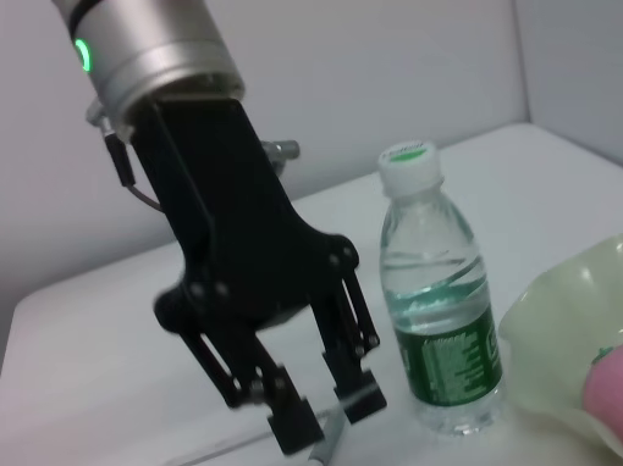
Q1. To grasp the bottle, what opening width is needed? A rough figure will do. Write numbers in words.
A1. Six centimetres

